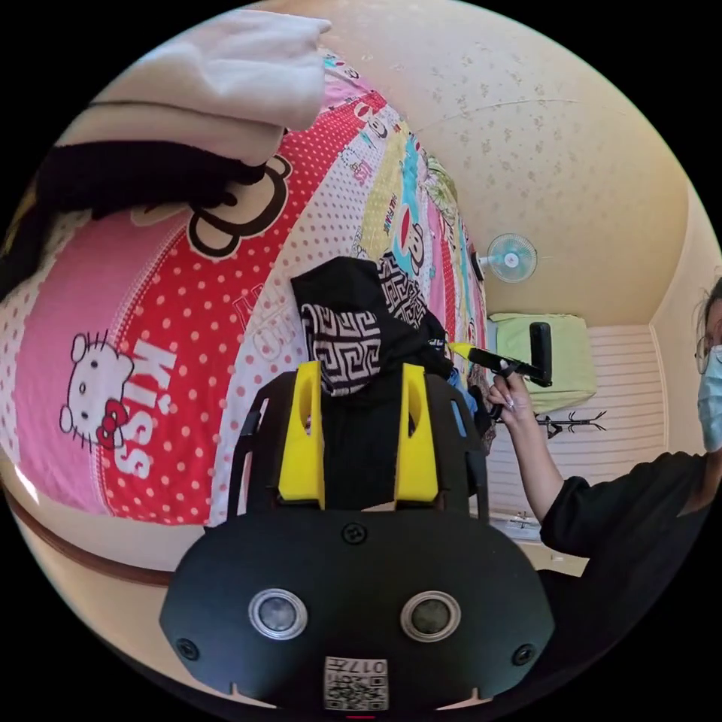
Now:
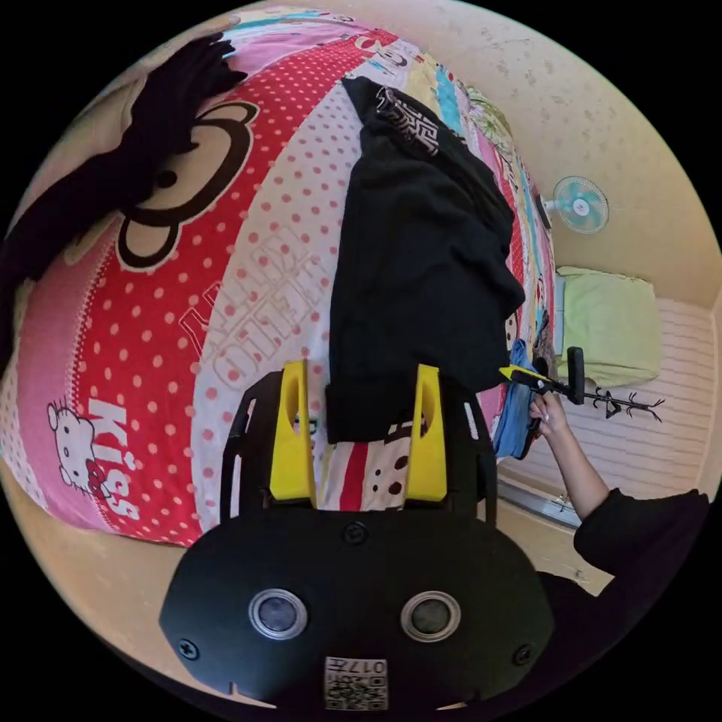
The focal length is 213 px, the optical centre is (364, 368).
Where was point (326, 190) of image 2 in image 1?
[327, 242]
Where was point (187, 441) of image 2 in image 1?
[224, 394]
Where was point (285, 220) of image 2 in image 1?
[304, 257]
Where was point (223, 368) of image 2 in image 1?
[259, 342]
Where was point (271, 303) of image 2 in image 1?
[293, 307]
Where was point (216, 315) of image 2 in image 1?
[258, 305]
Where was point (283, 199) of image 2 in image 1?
[304, 242]
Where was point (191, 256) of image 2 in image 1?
[246, 261]
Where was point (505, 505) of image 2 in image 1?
hidden
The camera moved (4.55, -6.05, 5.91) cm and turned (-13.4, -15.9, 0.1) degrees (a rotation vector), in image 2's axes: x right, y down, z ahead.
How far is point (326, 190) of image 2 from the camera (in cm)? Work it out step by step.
In image 1: (327, 242)
Lens distortion: too large to triangulate
Estimated depth: about 13.3 cm
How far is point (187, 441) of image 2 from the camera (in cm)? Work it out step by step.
In image 1: (224, 394)
Lens distortion: too large to triangulate
Estimated depth: about 9.9 cm
